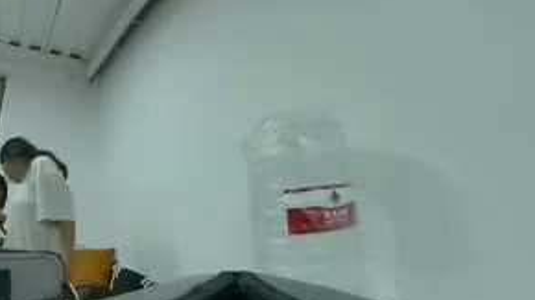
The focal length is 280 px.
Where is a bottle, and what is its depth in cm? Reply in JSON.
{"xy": [307, 203], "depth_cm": 57.9}
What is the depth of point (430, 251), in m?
0.591
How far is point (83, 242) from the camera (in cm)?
247.6
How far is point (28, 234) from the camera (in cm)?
102.1
